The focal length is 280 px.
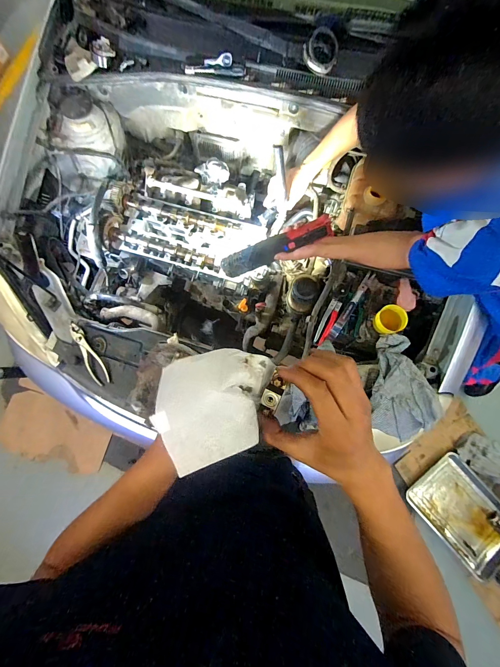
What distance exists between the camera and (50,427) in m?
1.516

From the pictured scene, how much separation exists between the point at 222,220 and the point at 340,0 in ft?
2.113

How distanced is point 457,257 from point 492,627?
1750 mm

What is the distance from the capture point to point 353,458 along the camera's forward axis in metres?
0.276

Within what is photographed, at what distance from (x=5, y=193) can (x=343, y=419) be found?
111.2 cm

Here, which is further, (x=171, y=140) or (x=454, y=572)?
(x=454, y=572)

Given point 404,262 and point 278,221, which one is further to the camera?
point 278,221

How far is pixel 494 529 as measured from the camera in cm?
127.7

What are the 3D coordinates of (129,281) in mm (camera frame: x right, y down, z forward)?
(-455, -196, 1068)

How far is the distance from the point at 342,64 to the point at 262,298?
0.666m

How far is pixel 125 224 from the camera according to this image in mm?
912

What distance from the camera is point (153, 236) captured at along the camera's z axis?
0.908m

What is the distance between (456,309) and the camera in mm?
723

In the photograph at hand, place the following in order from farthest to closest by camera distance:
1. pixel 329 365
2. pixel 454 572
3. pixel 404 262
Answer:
pixel 454 572, pixel 404 262, pixel 329 365

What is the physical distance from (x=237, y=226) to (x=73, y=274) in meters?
0.632

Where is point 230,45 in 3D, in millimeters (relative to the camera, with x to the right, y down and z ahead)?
(-52, -770, 757)

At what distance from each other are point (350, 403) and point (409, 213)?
71.8cm

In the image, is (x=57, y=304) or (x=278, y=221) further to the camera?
(x=278, y=221)

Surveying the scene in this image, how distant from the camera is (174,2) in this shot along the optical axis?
2.569 ft

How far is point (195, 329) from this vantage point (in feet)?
4.595

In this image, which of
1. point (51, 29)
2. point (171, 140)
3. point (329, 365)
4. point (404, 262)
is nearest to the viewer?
point (329, 365)

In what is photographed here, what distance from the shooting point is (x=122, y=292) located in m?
1.054

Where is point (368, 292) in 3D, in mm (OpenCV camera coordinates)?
(322, -112, 771)
